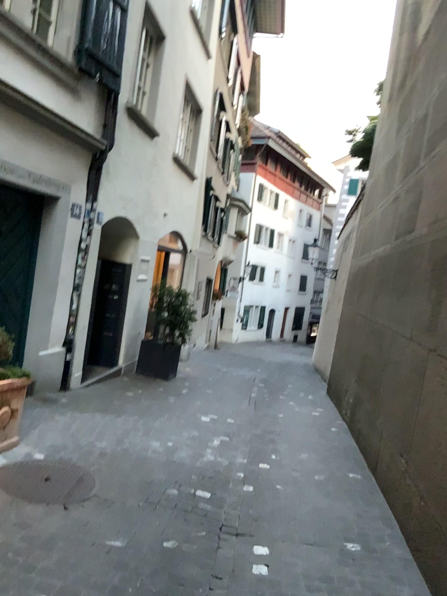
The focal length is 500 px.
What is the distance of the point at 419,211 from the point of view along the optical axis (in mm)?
4688

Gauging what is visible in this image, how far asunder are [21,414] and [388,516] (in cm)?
336

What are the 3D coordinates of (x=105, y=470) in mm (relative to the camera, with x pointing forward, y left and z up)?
(3766, 889, -1348)

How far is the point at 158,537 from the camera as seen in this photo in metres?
2.89

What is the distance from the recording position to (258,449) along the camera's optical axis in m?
4.97

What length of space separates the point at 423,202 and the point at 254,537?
3.22 m

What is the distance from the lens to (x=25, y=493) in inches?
124

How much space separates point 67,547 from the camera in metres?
2.61

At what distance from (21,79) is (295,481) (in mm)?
4173

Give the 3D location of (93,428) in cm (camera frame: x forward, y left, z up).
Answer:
(472, 122, -129)

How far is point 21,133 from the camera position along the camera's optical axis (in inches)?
183

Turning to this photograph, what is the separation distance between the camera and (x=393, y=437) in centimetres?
407

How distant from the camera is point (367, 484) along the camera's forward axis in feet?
14.2

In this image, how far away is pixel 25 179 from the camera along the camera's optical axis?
15.6 feet

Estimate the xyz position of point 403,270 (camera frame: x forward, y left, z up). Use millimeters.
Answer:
(4910, -1770, 211)

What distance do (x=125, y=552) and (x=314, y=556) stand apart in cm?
111
